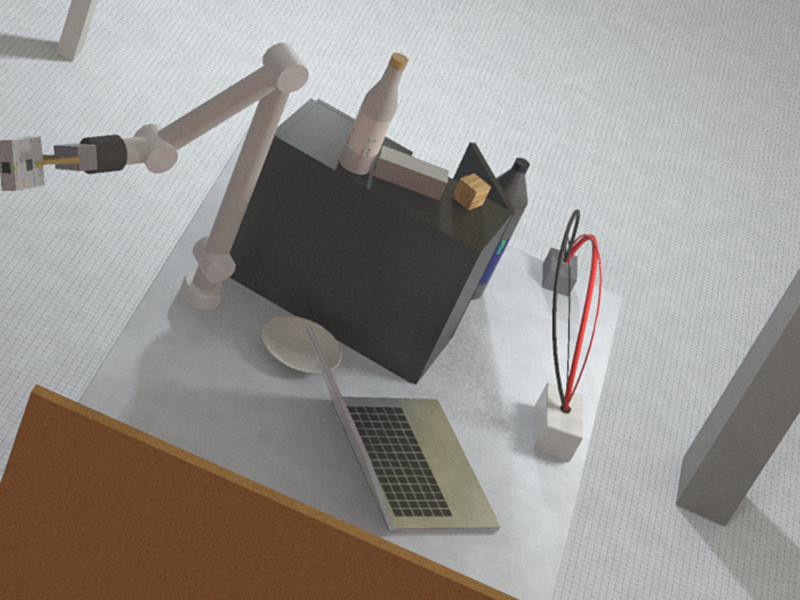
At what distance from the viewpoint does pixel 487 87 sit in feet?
19.837

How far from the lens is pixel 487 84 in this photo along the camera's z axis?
606.1cm

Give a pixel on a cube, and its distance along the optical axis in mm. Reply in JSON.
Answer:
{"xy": [471, 191], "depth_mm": 3462}

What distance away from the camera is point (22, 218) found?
469.8 centimetres

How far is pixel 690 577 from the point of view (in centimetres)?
456.1

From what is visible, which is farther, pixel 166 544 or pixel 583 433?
pixel 583 433

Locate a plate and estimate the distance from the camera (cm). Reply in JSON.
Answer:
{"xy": [297, 344], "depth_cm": 352.7}

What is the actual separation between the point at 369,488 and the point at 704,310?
239.8cm

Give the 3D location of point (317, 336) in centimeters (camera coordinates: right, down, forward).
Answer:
(-15.1, 6.7, 355.1)

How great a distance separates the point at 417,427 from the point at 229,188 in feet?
1.764

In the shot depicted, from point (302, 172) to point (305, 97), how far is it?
219.0cm

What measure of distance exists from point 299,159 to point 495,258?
1.743ft

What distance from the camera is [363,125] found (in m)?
3.383

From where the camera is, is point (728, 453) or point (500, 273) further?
point (728, 453)

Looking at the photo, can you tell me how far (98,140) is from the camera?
3188 millimetres

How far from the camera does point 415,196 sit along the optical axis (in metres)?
3.449

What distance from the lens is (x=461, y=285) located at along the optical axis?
3.432 m

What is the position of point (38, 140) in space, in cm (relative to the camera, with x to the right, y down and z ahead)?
(-58.4, -25.8, 314.1)

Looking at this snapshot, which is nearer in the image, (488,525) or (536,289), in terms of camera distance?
(488,525)
